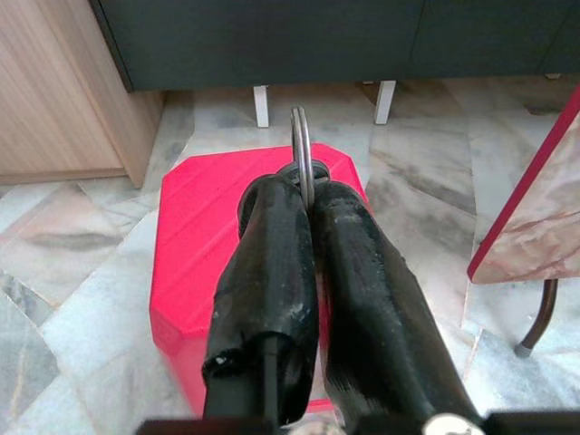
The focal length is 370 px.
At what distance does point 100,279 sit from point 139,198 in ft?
0.86

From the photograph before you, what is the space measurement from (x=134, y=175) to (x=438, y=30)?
905 mm

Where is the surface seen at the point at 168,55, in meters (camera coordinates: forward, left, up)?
(0.935, 0.311, 0.407)

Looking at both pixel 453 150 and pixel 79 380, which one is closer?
pixel 79 380

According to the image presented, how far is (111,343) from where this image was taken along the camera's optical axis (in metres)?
0.79

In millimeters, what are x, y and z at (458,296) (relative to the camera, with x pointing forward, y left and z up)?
(840, -403, -201)

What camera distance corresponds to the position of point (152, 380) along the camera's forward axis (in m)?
0.74

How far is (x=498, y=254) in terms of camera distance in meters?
0.54

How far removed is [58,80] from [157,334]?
69.3 cm

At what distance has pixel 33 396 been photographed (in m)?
0.72

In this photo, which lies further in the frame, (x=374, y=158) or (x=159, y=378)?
(x=374, y=158)

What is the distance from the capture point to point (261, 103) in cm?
116.3

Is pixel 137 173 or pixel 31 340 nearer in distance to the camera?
pixel 31 340

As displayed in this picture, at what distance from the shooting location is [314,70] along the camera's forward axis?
98.2 cm

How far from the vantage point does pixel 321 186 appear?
0.09 metres

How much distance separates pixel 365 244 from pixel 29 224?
1190 millimetres

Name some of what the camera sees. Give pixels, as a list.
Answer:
- key ring (303, 153)

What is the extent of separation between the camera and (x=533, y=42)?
937 millimetres
